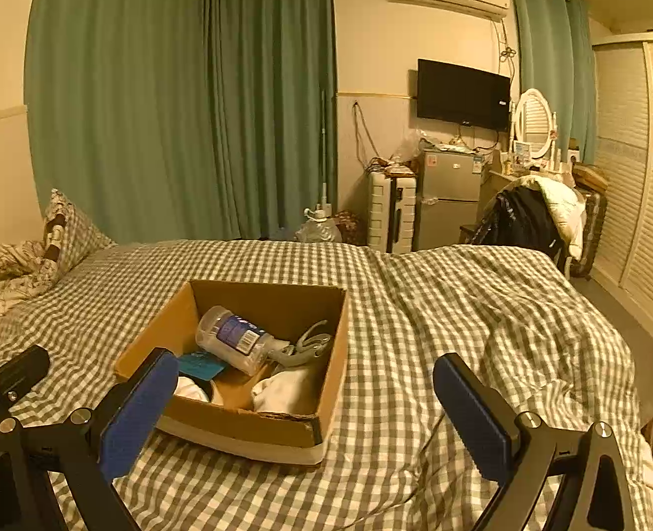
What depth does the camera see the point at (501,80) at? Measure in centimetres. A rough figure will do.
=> 168
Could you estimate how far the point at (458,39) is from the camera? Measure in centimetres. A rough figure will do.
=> 163
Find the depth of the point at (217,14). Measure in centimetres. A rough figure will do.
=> 164
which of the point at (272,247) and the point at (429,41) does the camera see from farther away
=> point at (429,41)
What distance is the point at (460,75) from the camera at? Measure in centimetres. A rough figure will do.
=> 171
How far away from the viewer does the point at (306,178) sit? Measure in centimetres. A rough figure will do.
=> 226
